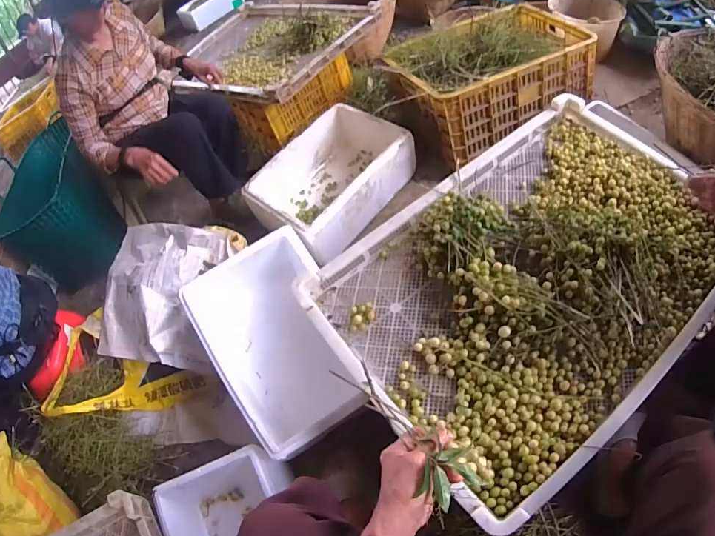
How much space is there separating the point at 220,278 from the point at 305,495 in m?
0.576

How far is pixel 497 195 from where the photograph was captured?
91.7 centimetres

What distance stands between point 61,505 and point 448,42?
5.816 feet

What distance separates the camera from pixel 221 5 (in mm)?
2853

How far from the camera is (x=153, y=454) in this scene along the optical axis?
1044mm

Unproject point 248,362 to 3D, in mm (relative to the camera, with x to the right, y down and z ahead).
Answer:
(-274, 234, 1094)

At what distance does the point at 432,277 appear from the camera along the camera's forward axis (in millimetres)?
850

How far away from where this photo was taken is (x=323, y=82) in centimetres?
155.4

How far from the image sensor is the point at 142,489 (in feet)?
3.313

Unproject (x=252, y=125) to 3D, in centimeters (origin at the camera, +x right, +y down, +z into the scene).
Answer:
(-40.2, -51.9, 160.3)

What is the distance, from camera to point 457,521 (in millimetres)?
781

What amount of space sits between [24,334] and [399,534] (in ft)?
3.955

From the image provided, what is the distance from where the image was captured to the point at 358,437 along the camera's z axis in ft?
3.577

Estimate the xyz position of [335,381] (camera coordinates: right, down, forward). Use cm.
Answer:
(-6.0, 29.1, 114.5)

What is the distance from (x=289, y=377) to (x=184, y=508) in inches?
17.78

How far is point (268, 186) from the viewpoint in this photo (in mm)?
1358
